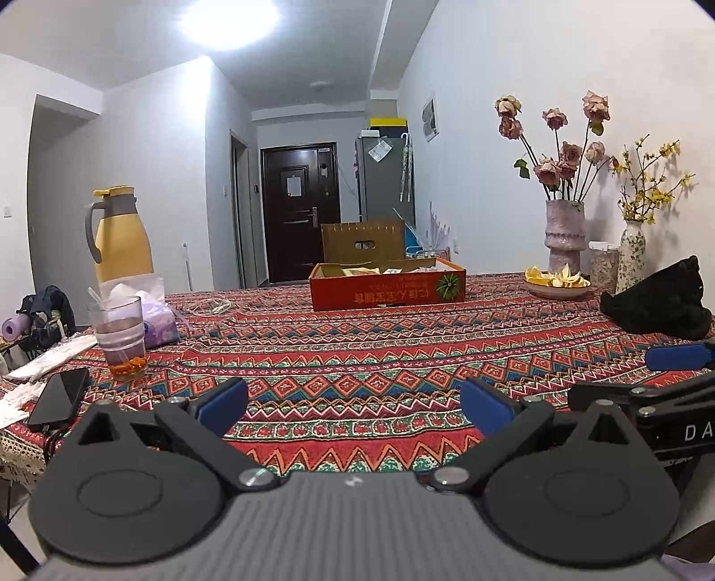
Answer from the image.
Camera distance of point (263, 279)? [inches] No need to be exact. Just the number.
191

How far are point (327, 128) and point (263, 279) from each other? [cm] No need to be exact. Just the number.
250

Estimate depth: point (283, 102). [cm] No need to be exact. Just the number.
408

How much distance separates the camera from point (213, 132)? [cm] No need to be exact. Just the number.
282

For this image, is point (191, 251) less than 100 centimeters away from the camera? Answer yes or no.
No.

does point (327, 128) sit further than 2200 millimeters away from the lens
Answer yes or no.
Yes.

